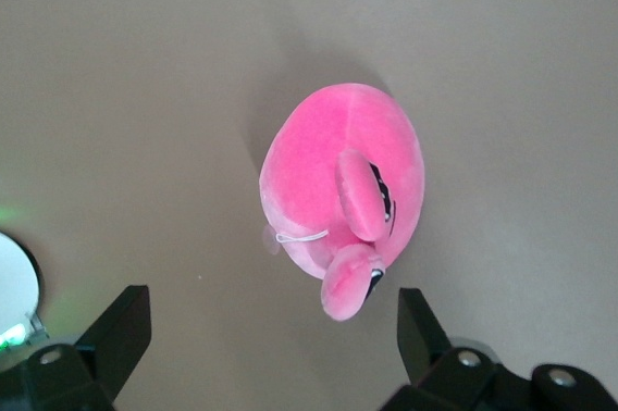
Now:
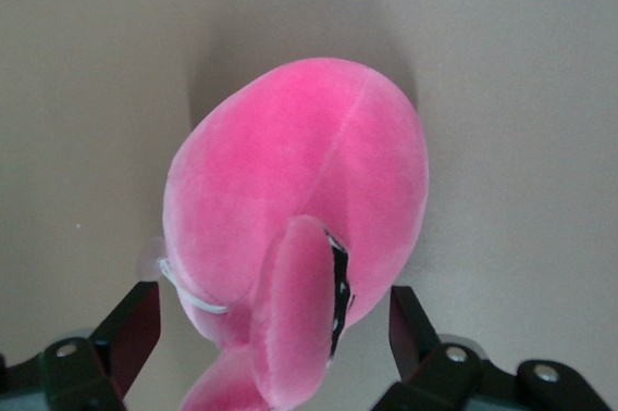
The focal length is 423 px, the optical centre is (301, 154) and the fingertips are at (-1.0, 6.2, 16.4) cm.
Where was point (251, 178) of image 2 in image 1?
[311, 155]
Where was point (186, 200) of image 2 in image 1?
[279, 187]
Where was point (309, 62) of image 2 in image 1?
[318, 91]
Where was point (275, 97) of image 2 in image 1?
[307, 114]
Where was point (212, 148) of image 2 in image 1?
[283, 154]
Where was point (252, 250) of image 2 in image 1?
[328, 189]
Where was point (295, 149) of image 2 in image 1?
[329, 132]
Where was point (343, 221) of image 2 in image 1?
[369, 158]
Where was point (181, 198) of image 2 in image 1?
[276, 188]
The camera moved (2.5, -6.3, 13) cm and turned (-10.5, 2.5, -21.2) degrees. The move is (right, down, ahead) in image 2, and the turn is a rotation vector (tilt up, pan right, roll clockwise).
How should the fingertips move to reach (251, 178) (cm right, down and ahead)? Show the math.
In image 1: (311, 155)
Lens distortion: small
Without the rotation = (311, 155) rotated by (10.5, -2.5, 21.2) degrees = (306, 79)
Shift in y = 79 - 178 = -99 px
Pixels from centre = 79 - 154 = -75 px
Depth = (focal length * move down - pixels from centre * move ahead) / shift = (423 * (-6.3) - (-75) * 13) / (-99) = (-2664.9 - (-975)) / (-99) = -1689.9 / (-99) = 17.1 cm
Right of the camera = (x - centre x) * depth / focal length = (251 - 301) * 17.1 / 423 = -2.0 cm
Down from the camera = (y - centre y) * depth / focal length = (178 - 154) * 17.1 / 423 = 1.0 cm
Offset = (right, down, depth) - fingertips = (-2.0, 1.0, 17.1) - (-1.0, 6.2, 16.4) = (-1.0, -5.2, 0.7) cm
Between the fingers? no
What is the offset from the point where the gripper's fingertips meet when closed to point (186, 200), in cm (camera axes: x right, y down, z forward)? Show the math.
In image 1: (279, 187)
Lens distortion: small
Without the rotation = (279, 187) rotated by (10.5, -2.5, 21.2) degrees = (264, 97)
Shift in y = 97 - 200 = -103 px
Pixels from centre = 97 - 154 = -57 px
Depth = (focal length * move down - pixels from centre * move ahead) / shift = (423 * (-6.3) - (-57) * 13) / (-103) = (-2664.9 - (-741)) / (-103) = -1923.9 / (-103) = 18.7 cm
Right of the camera = (x - centre x) * depth / focal length = (186 - 301) * 18.7 / 423 = -5.1 cm
Down from the camera = (y - centre y) * depth / focal length = (200 - 154) * 18.7 / 423 = 2.0 cm
Offset = (right, down, depth) - fingertips = (-5.1, 2.0, 18.7) - (-1.0, 6.2, 16.4) = (-4.1, -4.2, 2.3) cm
Between the fingers? no
